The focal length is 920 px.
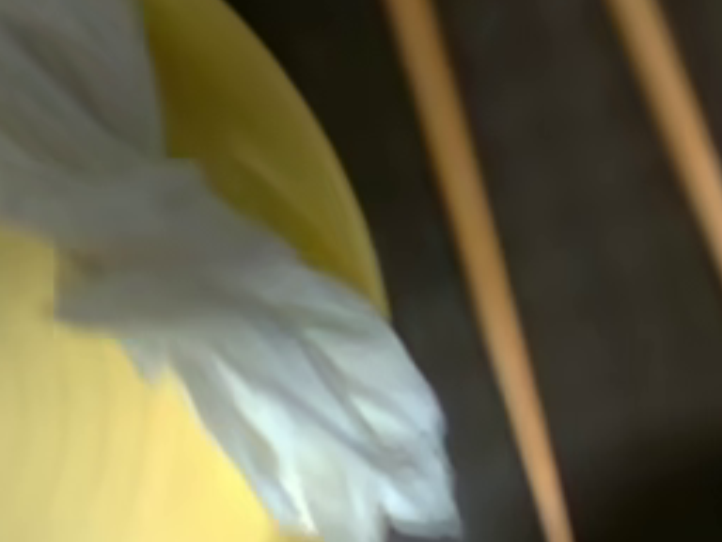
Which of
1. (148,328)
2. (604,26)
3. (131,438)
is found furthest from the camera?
(604,26)

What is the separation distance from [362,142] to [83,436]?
0.073 meters

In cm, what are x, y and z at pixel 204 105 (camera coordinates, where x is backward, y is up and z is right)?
(-15.1, 2.7, -2.6)

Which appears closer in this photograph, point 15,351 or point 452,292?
point 15,351

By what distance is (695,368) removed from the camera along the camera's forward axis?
0.192 metres

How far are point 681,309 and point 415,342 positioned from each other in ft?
0.189

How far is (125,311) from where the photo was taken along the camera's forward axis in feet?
0.442

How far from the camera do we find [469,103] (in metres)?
0.175

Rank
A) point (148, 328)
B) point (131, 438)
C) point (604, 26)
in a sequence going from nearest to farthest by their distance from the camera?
point (148, 328) → point (131, 438) → point (604, 26)

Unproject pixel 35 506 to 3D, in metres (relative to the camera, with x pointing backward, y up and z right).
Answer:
(-0.157, -0.041, -0.057)

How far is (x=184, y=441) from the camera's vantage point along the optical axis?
163 mm

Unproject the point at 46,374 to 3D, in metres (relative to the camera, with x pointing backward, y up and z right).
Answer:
(-0.156, -0.018, -0.055)

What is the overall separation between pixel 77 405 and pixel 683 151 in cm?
12.6

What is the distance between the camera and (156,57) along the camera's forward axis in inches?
5.86

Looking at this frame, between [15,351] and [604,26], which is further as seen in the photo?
[604,26]

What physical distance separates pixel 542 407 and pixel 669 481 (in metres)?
0.034

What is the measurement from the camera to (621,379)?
18.8cm

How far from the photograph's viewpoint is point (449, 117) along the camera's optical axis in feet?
0.565

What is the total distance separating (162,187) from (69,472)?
0.187 ft

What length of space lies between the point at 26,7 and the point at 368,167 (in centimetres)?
6.4

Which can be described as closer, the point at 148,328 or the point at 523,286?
the point at 148,328

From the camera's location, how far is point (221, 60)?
147mm

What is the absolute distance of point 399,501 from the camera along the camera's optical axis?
14.9 cm
